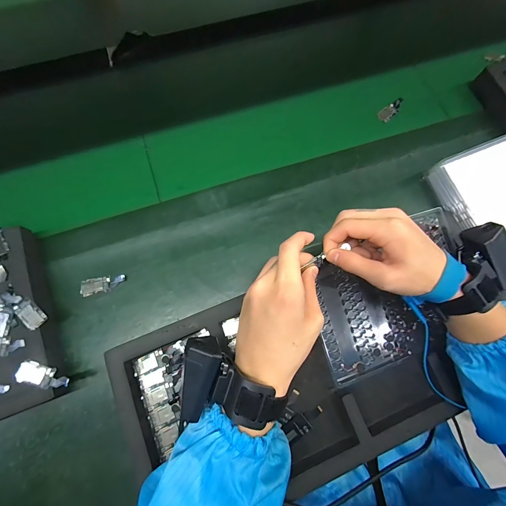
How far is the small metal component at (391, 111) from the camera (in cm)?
45.2
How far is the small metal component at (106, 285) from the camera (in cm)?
35.7
